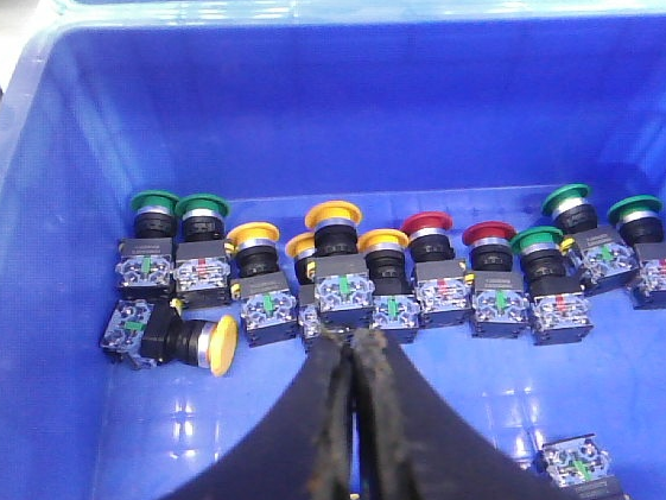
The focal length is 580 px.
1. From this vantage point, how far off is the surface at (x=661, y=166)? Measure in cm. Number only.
42.9
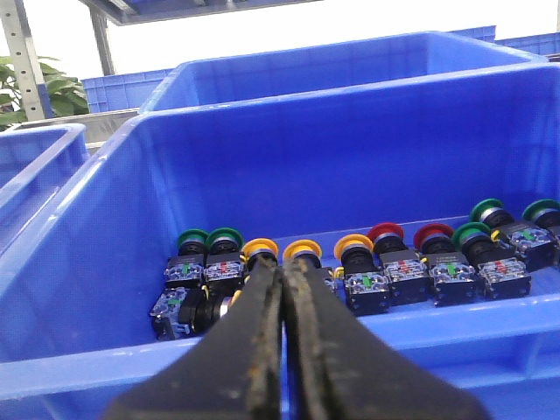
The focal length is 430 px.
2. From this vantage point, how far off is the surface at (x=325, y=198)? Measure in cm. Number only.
46.4
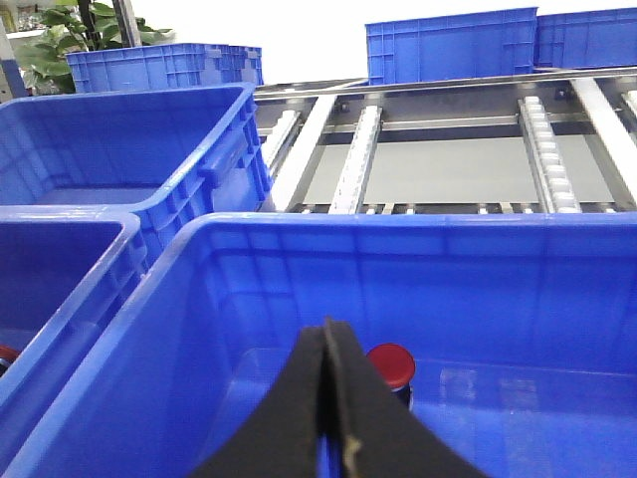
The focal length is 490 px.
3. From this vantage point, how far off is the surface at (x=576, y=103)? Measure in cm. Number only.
90.3
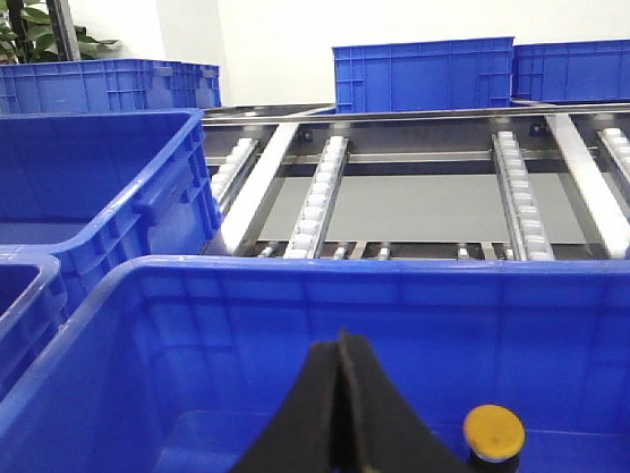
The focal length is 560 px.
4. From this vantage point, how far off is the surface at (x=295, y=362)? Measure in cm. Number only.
45.3
